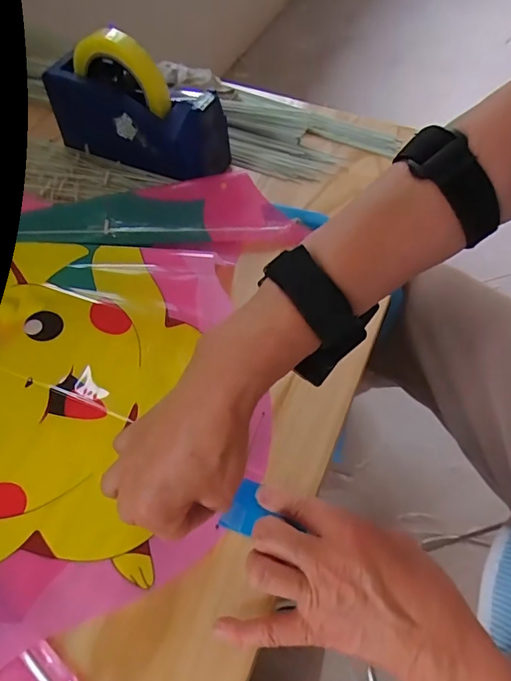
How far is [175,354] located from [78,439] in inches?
4.35

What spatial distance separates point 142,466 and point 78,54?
1.480 feet

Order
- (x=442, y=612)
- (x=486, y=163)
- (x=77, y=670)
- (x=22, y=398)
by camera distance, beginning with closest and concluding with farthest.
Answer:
(x=486, y=163) < (x=442, y=612) < (x=77, y=670) < (x=22, y=398)

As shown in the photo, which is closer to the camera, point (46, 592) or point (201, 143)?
point (46, 592)

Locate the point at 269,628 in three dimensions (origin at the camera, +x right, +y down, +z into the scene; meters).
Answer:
(0.009, 0.182, 0.287)

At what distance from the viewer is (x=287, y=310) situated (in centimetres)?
23.9

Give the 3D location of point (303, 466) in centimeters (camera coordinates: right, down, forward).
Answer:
(3.9, 10.2, 36.9)

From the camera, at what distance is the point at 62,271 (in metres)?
0.445

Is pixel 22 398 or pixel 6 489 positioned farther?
pixel 22 398

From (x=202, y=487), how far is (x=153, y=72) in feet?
1.390

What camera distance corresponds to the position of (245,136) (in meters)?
0.579

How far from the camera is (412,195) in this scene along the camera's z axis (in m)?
0.232

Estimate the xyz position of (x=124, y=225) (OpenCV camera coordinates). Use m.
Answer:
(-0.142, -0.124, 0.492)

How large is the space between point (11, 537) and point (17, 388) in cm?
12.5

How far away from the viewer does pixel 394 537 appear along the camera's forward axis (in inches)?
11.55

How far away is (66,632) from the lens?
31.2cm

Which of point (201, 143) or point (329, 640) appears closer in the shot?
point (329, 640)

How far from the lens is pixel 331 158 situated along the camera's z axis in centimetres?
57.0

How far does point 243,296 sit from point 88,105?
0.276m

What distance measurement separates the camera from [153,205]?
0.499 meters

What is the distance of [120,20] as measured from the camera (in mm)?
1883

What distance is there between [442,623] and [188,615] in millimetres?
169

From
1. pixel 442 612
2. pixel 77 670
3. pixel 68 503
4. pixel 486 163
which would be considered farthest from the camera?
pixel 68 503
